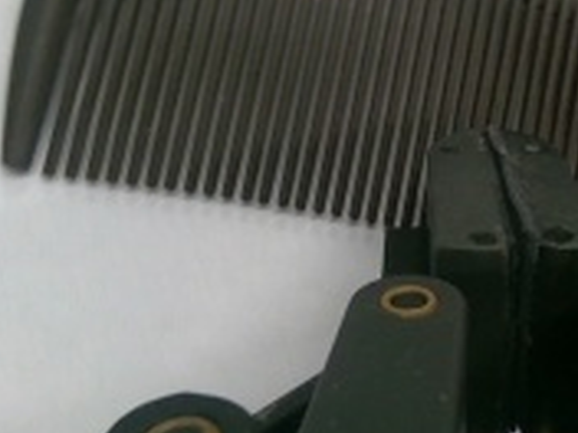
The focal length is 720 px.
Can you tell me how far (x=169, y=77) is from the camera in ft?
0.336

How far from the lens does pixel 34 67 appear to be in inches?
3.94

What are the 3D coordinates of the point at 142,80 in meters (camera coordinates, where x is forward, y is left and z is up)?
(0.102, 0.020, 0.019)

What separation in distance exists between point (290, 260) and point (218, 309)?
1.1cm

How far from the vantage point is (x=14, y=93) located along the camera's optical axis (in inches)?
3.94

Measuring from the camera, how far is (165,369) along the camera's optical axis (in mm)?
96

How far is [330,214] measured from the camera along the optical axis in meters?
0.102

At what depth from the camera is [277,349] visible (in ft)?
0.320

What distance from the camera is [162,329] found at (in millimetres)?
97

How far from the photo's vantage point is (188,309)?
9.7 centimetres

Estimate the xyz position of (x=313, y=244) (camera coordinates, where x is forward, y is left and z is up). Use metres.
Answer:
(0.101, -0.004, -0.004)

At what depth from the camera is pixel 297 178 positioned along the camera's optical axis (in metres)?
0.103

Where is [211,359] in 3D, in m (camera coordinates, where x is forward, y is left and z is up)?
(0.097, 0.009, -0.018)
